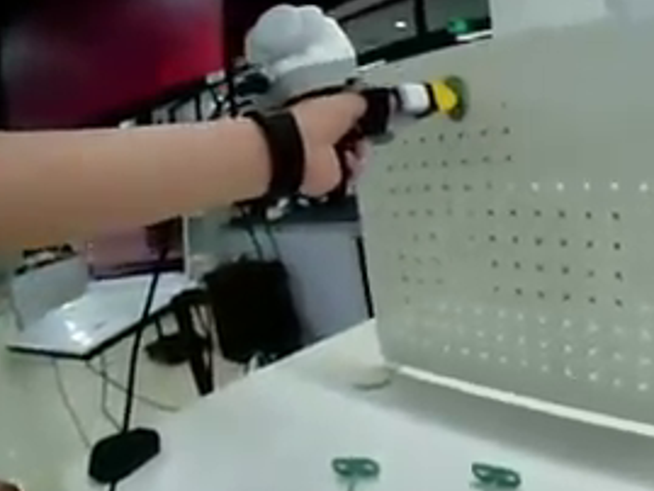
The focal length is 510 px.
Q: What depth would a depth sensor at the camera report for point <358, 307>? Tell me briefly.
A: Along the camera's viewing axis, point <358, 307> is 2454mm out.
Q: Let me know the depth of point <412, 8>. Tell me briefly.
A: Relative to the camera, point <412, 8> sits at a depth of 3998mm.
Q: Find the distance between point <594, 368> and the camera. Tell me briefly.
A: From the viewpoint of this photo, point <594, 368> is 415mm away.
